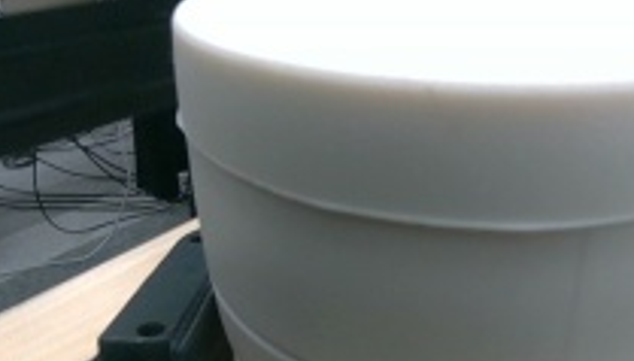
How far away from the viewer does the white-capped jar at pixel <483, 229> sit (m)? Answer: About 0.050 m
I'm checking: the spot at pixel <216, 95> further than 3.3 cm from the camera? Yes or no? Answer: Yes
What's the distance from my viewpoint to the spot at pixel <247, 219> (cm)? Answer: About 6.0 cm
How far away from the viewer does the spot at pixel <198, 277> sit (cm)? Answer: About 8.6 cm
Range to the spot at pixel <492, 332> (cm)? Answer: About 5.4 cm
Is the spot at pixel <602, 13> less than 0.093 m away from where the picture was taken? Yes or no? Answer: Yes
